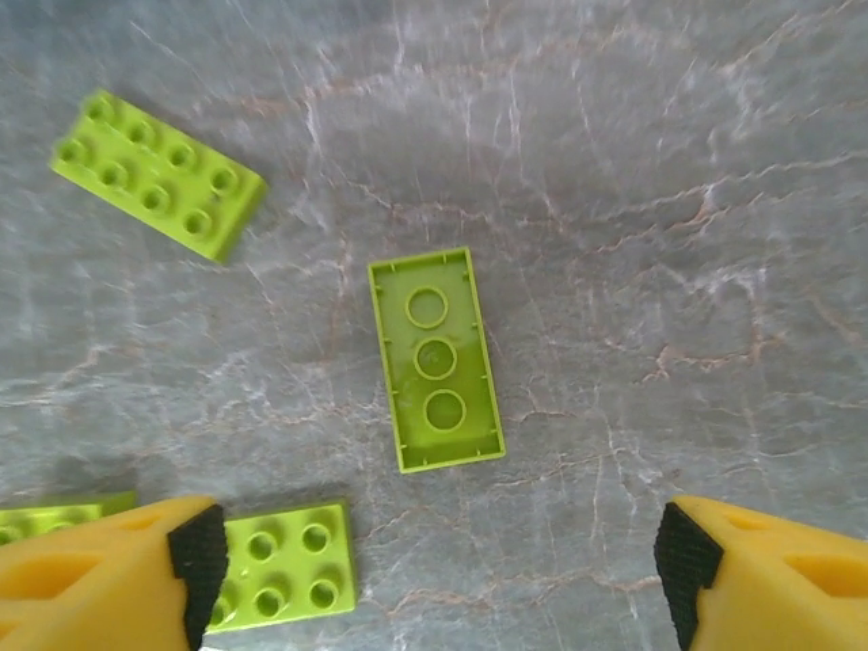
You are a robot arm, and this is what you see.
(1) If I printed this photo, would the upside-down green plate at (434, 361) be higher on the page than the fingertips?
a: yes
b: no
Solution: a
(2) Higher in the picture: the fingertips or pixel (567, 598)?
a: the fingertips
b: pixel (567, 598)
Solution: a
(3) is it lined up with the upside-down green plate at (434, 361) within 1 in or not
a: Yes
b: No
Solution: a
